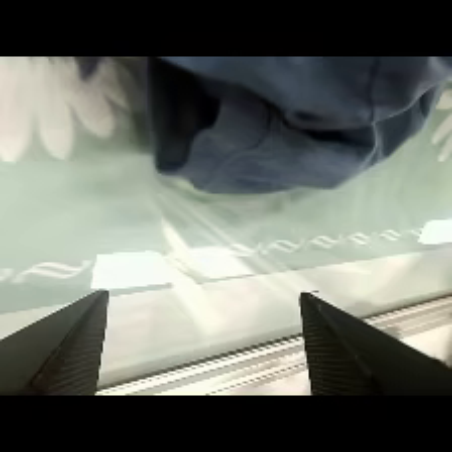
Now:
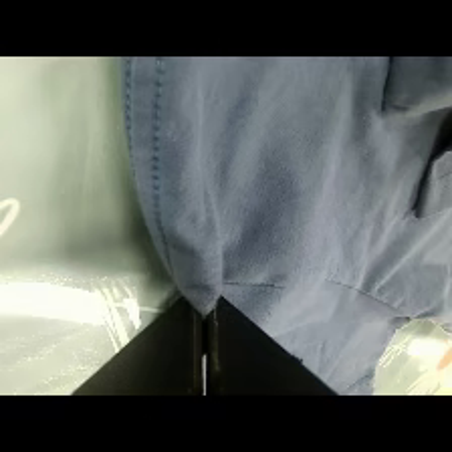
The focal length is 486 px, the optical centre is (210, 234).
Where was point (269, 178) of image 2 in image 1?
out of view
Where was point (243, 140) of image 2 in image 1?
out of view
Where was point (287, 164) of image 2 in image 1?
out of view
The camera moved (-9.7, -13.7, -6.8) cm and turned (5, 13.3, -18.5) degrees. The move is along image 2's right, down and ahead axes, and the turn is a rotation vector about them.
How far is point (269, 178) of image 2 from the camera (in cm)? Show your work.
Same point in image 1: out of view, so can't triangulate
Depth ≈ 16.6 cm
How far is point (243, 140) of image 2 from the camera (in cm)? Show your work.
Same point in image 1: out of view, so can't triangulate
Depth ≈ 15.0 cm
